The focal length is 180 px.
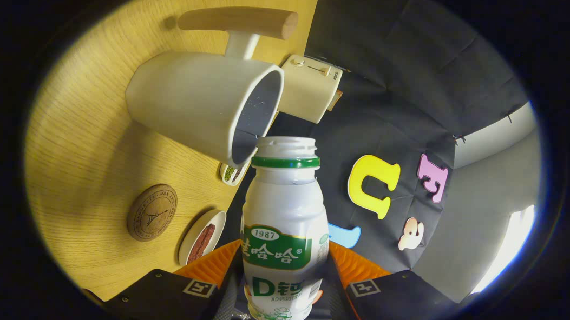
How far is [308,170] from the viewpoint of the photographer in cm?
9.3

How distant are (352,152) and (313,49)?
63.3 cm

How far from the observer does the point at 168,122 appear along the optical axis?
78 mm

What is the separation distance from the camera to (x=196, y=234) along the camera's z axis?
274 mm

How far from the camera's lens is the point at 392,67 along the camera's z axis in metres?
0.640

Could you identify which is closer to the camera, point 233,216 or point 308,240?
point 308,240

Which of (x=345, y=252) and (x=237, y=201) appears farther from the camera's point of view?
(x=237, y=201)

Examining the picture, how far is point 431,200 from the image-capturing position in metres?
0.742

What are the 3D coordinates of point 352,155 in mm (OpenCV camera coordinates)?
(297, -24, 749)

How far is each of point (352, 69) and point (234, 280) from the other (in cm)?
102.6

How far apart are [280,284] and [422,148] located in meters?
1.050

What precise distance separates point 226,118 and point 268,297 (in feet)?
0.411

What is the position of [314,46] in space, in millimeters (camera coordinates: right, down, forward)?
(146, -660, 706)

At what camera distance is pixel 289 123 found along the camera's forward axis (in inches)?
29.57

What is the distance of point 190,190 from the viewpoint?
273 millimetres

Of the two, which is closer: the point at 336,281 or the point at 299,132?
the point at 336,281

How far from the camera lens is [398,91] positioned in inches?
30.35
